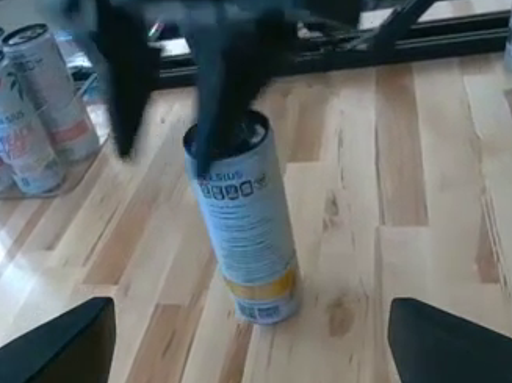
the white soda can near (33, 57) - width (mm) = 51
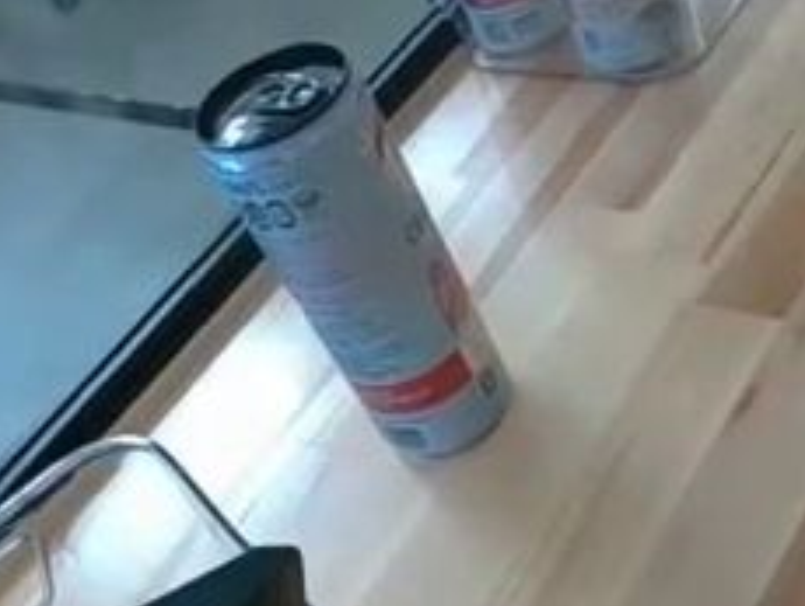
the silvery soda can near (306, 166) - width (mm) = 54
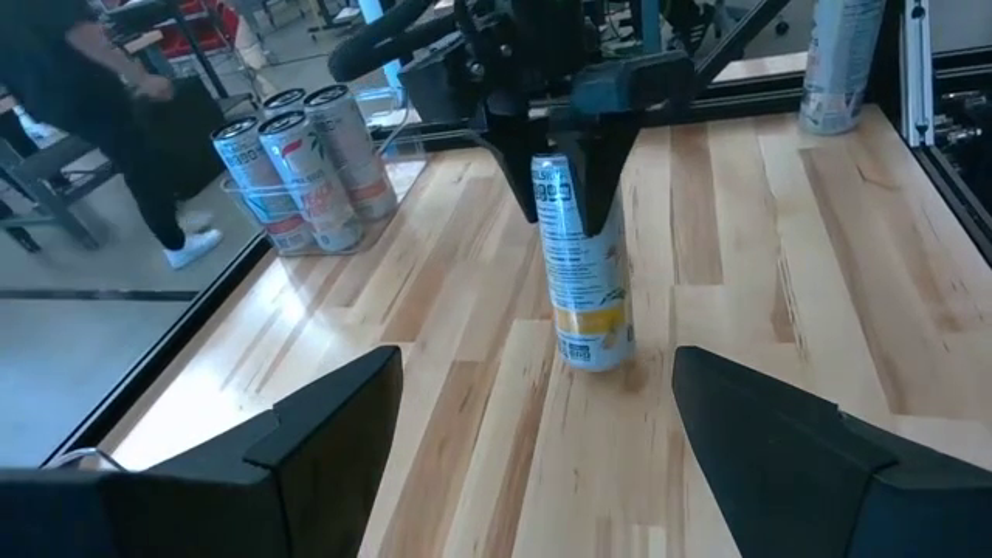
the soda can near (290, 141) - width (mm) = 51
